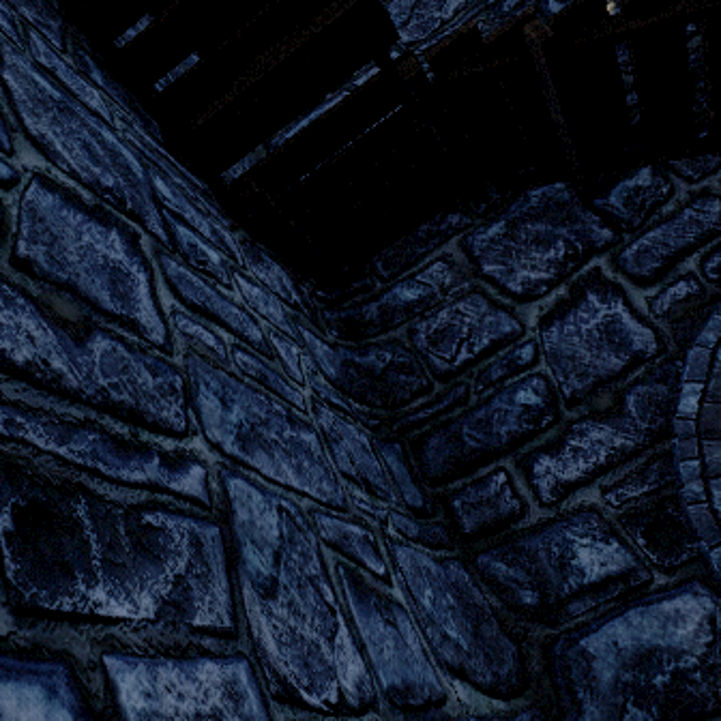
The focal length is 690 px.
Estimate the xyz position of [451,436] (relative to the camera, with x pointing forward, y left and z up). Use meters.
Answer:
(5.21, -0.61, -0.50)

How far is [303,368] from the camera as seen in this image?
431cm

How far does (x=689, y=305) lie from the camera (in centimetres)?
487

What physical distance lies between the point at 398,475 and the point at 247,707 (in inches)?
116

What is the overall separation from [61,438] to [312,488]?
1642 mm

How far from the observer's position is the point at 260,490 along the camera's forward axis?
9.10 feet

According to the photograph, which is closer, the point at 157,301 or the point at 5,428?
the point at 5,428

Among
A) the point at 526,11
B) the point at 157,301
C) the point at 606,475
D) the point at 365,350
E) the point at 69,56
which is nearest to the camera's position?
the point at 157,301

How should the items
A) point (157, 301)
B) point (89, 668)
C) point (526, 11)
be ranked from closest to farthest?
point (89, 668) < point (157, 301) < point (526, 11)

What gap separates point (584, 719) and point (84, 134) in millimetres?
4167

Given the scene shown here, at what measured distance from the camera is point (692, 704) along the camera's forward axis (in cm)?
424

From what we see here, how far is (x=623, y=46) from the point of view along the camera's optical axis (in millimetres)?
5693

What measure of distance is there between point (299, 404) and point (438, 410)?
1745 millimetres

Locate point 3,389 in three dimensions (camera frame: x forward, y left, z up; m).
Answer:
(1.68, 0.92, -0.07)

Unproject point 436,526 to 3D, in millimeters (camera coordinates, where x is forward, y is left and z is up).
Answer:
(4783, -445, -1036)

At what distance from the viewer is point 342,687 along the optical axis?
8.26 feet

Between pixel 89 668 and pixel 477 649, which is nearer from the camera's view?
pixel 89 668

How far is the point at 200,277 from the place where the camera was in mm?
3513

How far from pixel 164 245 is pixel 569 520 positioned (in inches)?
122

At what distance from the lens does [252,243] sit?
4955 millimetres

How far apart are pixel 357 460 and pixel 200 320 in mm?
1471

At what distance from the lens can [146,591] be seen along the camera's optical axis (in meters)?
1.81

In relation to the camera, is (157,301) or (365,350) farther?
(365,350)
